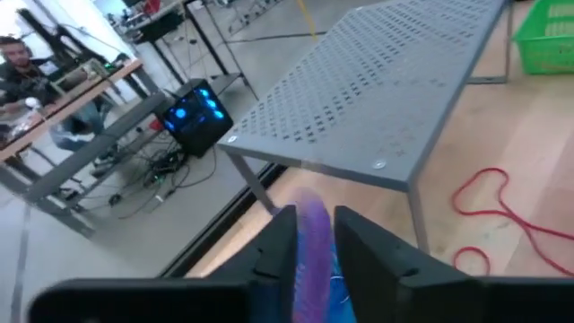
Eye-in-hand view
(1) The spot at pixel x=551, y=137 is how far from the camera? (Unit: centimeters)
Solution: 31.0cm
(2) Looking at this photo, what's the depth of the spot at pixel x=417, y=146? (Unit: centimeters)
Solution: 19.6cm
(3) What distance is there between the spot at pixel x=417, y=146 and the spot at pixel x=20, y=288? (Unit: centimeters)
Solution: 305.0cm
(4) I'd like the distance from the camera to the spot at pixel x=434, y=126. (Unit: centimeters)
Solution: 20.3cm
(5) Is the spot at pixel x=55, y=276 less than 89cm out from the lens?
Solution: nope
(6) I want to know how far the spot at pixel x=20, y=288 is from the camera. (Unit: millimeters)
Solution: 2174mm
